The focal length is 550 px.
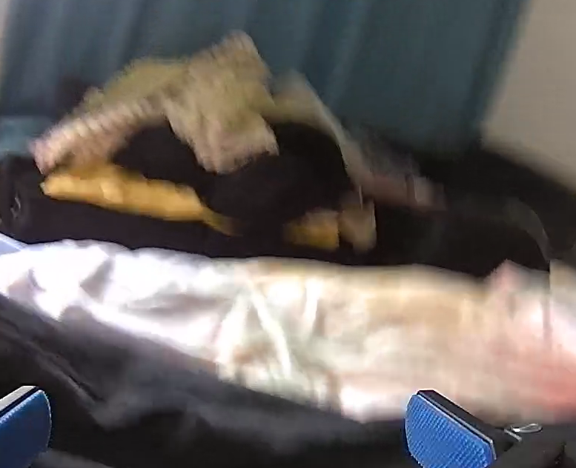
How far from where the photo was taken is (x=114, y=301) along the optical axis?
402mm

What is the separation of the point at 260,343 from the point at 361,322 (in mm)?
127

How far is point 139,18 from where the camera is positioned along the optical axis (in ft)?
4.362

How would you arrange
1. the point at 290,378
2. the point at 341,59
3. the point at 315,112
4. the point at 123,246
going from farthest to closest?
the point at 341,59 > the point at 315,112 > the point at 123,246 > the point at 290,378

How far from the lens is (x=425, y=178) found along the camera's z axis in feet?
5.909

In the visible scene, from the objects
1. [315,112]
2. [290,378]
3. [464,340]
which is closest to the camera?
[290,378]

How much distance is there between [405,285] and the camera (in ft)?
1.971

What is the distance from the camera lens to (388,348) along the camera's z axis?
0.506 meters

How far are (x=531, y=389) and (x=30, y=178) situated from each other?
951mm

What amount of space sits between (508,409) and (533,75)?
160.6 centimetres

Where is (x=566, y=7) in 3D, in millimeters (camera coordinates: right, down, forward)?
(968, -777, 1625)

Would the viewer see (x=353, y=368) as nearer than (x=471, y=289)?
Yes

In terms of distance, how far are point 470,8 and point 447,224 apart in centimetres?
97.4

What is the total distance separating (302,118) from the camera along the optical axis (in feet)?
4.153

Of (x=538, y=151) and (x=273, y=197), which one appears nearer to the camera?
(x=273, y=197)

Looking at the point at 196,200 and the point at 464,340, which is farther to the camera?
the point at 196,200

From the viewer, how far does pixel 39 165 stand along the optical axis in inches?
41.58

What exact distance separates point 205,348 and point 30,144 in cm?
90.1

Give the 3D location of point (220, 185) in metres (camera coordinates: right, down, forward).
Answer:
(-0.135, -0.098, 1.122)

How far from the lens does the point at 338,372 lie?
0.451m

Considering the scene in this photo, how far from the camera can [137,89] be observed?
48.82 inches

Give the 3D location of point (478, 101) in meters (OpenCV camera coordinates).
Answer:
(0.697, -0.484, 1.912)

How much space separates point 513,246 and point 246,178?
0.626m
